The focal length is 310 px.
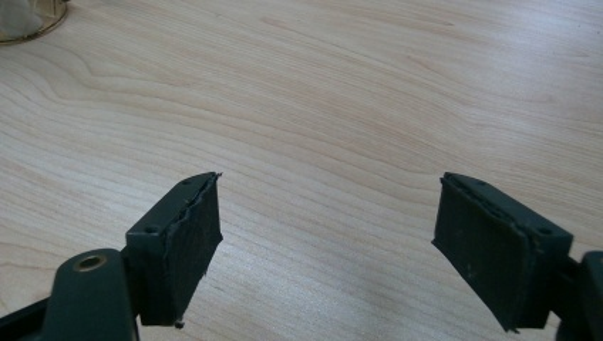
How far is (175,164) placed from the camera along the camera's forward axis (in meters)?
0.17

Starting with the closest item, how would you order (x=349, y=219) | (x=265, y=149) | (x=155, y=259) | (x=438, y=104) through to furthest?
(x=155, y=259), (x=349, y=219), (x=265, y=149), (x=438, y=104)

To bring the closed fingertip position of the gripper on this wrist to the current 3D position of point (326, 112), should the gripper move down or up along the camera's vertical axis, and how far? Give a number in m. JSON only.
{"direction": "up", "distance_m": 0.042}

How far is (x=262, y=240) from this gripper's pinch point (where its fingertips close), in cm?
4.9

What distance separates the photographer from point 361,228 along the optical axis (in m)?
0.15

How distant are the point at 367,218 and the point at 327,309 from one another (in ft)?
0.15

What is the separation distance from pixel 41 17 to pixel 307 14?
7.71 inches

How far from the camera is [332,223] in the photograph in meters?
0.15

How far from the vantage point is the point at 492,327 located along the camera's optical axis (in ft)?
0.41

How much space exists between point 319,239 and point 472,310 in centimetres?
7.1

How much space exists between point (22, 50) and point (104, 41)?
0.05m

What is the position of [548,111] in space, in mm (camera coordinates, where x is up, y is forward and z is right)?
(38, 196, 158)

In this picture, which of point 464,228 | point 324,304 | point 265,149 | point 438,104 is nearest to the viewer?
point 464,228

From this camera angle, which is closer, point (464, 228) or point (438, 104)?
point (464, 228)

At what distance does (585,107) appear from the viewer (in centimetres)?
19.9

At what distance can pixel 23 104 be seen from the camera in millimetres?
188

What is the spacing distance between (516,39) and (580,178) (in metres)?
0.13

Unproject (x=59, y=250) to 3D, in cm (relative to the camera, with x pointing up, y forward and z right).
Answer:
(-3.7, 13.9, -11.0)

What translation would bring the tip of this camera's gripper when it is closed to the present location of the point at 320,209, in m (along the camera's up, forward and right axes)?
(-0.013, 0.042, 0.001)

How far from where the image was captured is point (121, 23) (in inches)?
9.38

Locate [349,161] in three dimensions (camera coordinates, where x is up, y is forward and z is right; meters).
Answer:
(0.005, 0.171, 0.027)

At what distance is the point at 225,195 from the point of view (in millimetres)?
157

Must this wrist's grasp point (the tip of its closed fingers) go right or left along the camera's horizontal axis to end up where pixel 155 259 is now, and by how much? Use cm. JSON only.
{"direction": "left", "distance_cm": 3.8}

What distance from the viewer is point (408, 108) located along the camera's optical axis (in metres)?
0.19

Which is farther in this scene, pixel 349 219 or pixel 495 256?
pixel 349 219

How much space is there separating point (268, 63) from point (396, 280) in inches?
6.32

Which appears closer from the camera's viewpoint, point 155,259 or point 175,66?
point 155,259
